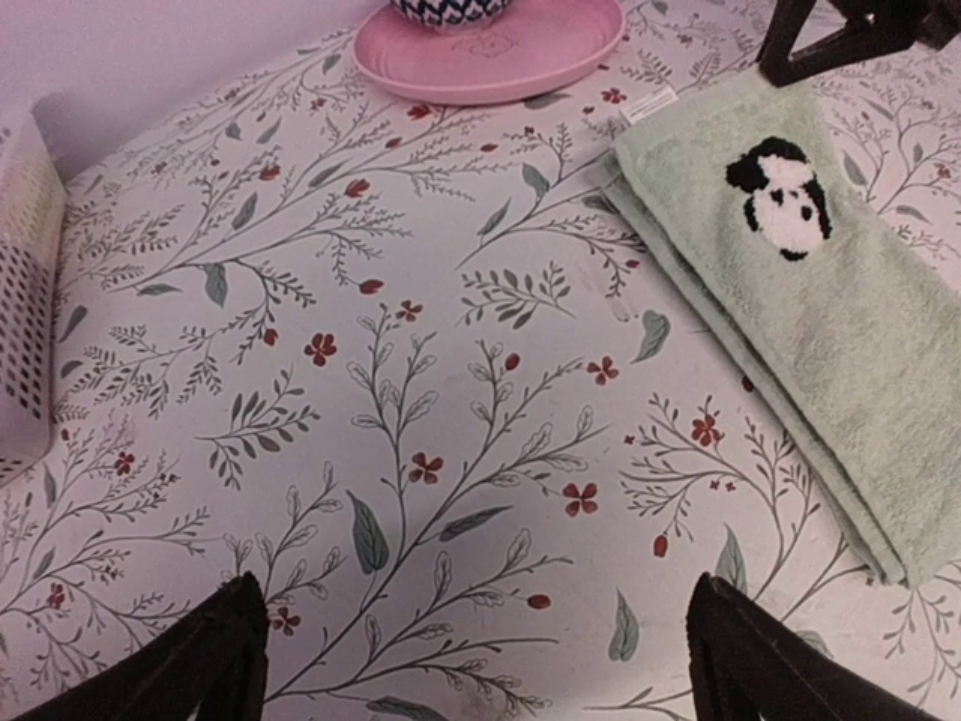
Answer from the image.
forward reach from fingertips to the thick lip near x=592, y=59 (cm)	25.7
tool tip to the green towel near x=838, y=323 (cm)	19.3
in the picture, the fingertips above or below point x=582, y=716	above
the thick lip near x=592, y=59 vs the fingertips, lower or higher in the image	higher
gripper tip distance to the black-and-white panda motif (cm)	22.2
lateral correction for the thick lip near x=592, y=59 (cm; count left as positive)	-6.9
